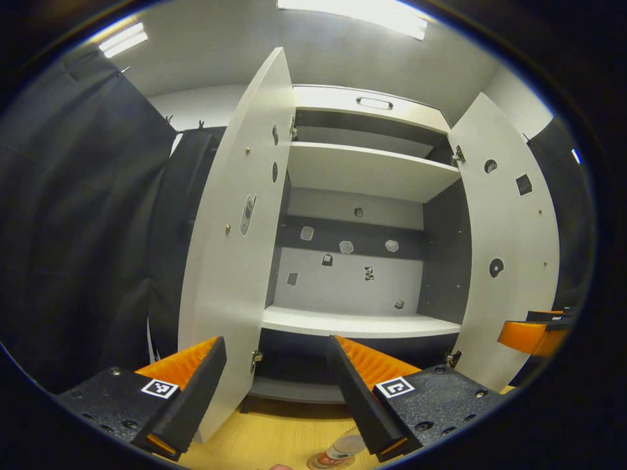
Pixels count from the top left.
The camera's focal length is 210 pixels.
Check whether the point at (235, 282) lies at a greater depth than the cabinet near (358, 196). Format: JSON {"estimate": false}
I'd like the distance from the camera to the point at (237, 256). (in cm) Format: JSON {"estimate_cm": 20.1}
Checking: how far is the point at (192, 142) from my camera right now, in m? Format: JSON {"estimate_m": 0.920}
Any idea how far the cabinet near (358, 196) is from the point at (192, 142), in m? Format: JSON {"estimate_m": 0.950}
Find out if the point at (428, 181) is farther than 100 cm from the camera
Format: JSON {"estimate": false}
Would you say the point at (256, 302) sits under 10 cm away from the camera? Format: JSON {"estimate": false}
